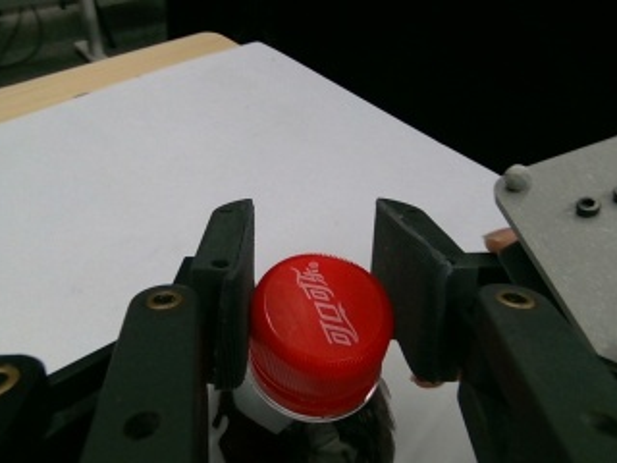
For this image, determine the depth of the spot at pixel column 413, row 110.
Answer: 37.0 inches
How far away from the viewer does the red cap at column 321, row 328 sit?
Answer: 3.2 inches
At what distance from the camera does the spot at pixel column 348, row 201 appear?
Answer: 15.5 inches
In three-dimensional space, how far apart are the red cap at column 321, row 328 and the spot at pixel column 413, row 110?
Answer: 36.7 inches
